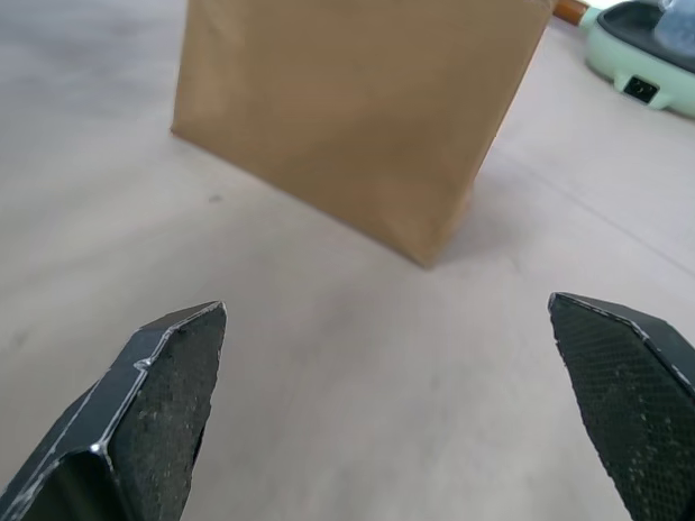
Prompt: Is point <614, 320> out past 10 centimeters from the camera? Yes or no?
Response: no

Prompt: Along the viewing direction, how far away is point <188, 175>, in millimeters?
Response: 286 millimeters

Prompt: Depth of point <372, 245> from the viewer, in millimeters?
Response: 263 millimeters

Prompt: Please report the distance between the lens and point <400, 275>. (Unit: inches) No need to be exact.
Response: 10 inches

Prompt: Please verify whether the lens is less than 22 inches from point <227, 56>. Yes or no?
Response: yes

